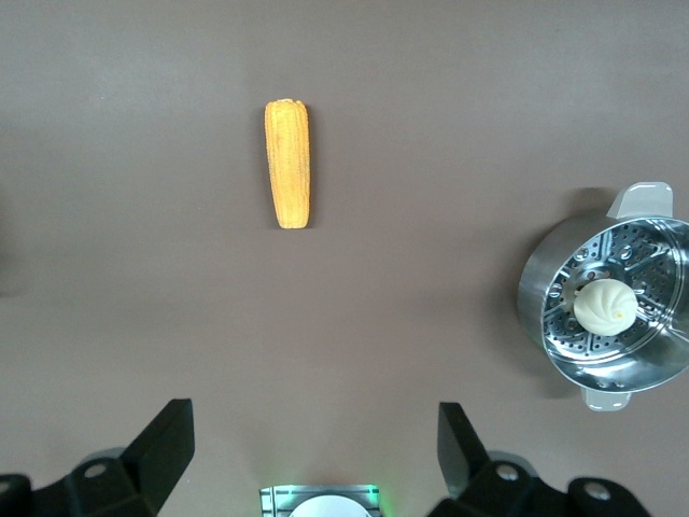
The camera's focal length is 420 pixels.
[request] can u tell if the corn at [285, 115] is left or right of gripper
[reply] left
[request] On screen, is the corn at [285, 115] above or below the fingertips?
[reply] Above.
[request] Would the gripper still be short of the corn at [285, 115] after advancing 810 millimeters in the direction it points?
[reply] No.
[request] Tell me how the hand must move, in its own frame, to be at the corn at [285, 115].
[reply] 57 millimeters to the left / 188 millimeters up / 340 millimeters forward.
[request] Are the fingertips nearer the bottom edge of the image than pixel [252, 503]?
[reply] No.
